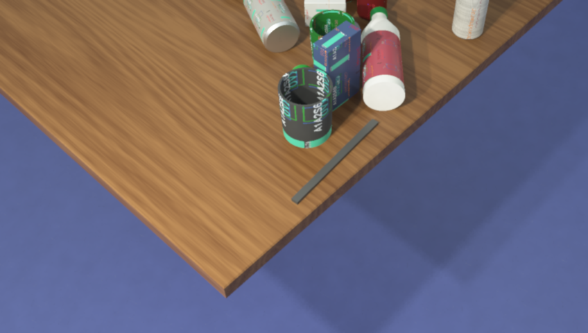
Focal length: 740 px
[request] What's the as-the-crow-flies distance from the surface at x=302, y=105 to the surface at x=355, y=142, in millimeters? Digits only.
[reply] 119
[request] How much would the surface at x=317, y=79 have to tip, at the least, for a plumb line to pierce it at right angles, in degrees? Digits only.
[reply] 89
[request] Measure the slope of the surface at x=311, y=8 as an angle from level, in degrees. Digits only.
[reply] 90
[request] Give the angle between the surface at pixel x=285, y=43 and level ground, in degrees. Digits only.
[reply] 90
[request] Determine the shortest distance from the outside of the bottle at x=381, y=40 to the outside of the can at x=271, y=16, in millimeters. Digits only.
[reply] 104
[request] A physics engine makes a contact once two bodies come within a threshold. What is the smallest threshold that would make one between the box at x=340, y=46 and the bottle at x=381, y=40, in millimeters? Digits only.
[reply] 5
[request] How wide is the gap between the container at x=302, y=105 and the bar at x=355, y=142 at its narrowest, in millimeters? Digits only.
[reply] 32
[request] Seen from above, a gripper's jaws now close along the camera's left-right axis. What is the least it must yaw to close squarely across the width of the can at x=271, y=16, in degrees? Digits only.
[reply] 16
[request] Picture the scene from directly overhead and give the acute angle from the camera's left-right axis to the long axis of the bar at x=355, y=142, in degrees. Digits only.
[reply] 50
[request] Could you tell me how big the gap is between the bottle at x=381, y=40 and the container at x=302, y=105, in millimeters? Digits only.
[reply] 57
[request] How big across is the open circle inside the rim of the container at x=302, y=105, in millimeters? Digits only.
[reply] 74
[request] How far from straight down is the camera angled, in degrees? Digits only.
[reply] 39
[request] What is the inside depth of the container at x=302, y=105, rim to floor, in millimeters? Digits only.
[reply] 93
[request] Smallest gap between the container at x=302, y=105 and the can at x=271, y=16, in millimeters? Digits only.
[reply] 141
